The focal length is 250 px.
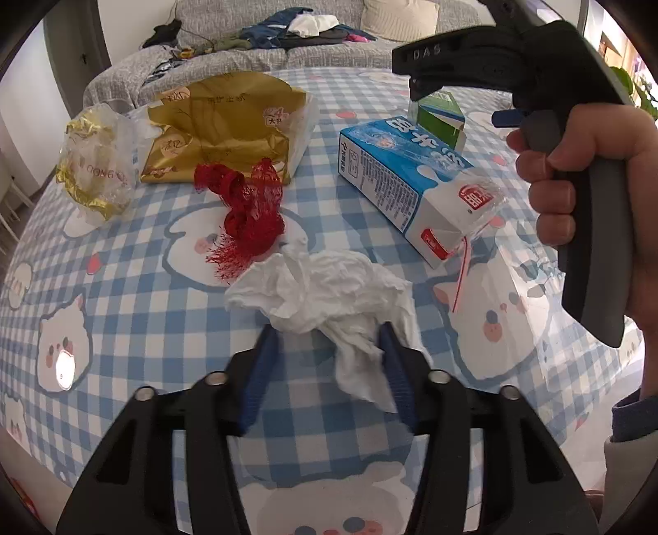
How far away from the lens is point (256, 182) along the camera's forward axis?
6.10 inches

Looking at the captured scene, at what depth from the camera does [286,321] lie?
11.2 cm

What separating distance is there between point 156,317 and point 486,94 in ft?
2.225

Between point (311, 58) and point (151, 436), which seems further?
point (311, 58)

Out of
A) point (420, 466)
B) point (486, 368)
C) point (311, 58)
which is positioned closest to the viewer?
point (420, 466)

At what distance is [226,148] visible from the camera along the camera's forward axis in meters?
0.200

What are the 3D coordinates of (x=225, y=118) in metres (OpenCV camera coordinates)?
(-0.089, -0.133, 0.181)

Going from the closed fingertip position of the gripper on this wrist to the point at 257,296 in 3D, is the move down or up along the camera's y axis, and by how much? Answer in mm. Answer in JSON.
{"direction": "up", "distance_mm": 22}

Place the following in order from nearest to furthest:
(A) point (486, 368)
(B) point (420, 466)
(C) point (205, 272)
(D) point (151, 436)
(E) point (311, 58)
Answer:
(D) point (151, 436) → (B) point (420, 466) → (A) point (486, 368) → (C) point (205, 272) → (E) point (311, 58)

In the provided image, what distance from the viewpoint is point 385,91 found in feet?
1.002

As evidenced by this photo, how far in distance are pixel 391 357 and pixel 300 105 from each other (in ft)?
0.597

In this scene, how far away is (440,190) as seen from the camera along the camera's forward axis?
13.0cm

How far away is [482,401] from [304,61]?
3.326ft

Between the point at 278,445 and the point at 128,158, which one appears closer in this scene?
the point at 278,445

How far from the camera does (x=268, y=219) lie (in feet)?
0.483

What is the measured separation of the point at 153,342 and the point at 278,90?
7.78 inches

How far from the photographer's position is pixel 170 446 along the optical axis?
0.186ft

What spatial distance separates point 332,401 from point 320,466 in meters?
0.036

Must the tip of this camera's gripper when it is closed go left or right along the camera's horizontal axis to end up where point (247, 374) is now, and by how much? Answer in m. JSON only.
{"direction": "left", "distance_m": 0.027}

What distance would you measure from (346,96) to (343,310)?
30.4 centimetres

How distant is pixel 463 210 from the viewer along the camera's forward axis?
0.404 ft

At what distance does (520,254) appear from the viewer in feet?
0.525

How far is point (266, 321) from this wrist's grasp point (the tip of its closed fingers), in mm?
34

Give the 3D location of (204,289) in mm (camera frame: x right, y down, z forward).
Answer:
(-75, 11, 142)

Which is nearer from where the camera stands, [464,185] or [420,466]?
[420,466]

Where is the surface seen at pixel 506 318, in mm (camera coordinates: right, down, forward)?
(118, 32, 134)

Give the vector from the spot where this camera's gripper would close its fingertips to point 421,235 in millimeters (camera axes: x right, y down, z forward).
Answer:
(58, -56, 15)
